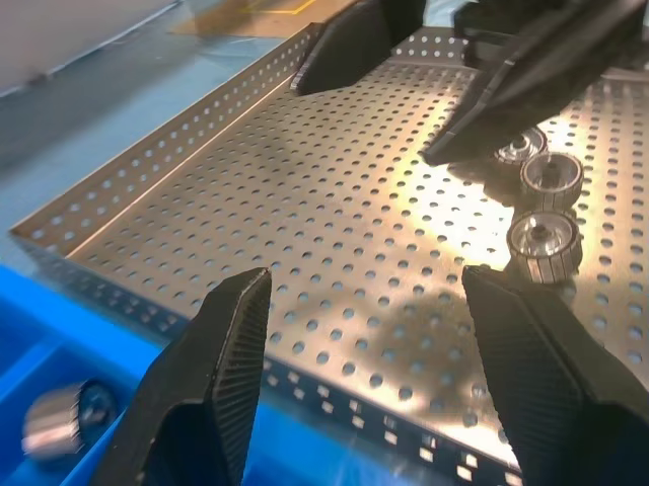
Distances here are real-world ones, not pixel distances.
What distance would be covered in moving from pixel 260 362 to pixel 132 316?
16.4 cm

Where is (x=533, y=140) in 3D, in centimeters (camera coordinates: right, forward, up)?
(14.2, 26.6, 7.1)

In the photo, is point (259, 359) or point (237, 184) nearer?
point (259, 359)

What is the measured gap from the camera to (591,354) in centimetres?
6.4

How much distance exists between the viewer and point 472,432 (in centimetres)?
16.3

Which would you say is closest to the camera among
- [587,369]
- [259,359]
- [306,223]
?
[587,369]

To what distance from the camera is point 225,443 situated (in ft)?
0.214

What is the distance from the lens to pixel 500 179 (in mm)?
278

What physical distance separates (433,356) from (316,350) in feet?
0.189

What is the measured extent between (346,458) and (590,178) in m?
0.253

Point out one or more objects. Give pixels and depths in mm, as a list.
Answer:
- rollers [546, 239]: 208 mm

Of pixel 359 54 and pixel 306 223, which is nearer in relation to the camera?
pixel 359 54

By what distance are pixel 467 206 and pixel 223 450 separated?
0.238 meters

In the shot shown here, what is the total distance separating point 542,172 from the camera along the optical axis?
0.827 ft

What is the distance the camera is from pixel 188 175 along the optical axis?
0.346 m

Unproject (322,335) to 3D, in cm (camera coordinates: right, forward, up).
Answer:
(-0.1, 20.8, -4.8)

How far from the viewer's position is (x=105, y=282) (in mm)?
212

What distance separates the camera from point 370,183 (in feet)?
0.976
